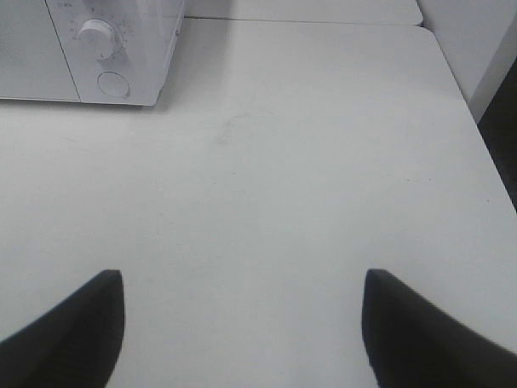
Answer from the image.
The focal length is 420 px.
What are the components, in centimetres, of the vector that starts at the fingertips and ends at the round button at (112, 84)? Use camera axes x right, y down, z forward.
[-15.4, -15.2, 37.9]
